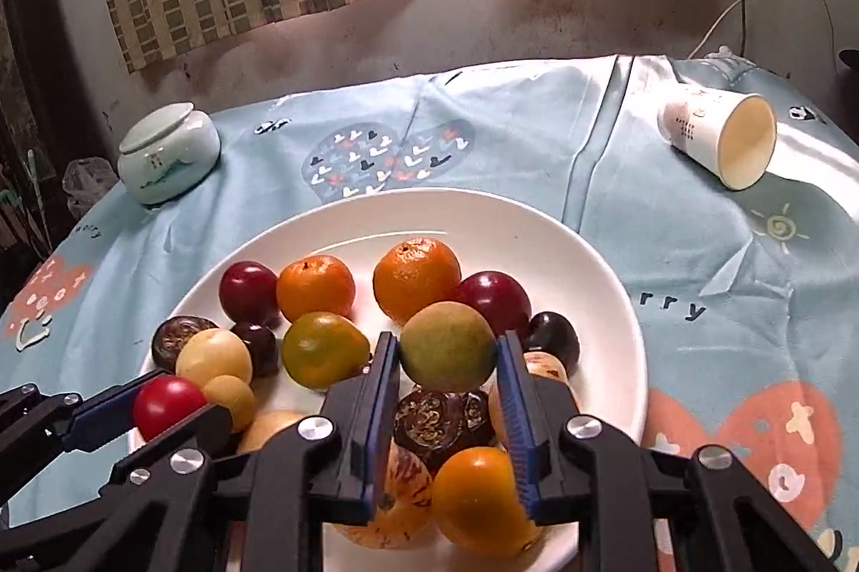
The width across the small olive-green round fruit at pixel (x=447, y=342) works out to 2.6 cm.
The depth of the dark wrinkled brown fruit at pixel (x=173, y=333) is 20.2 cm.
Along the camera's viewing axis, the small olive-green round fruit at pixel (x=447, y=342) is 11.5 cm out.
